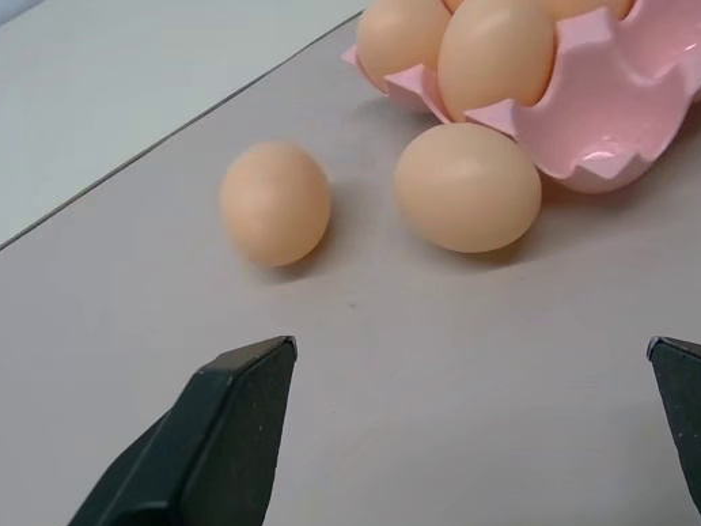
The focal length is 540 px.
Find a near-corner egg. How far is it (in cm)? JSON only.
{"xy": [496, 57], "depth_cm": 16.5}
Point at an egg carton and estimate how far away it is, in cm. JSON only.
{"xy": [629, 75], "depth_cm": 16.3}
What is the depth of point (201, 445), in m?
0.063
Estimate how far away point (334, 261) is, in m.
0.191
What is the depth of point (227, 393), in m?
0.071
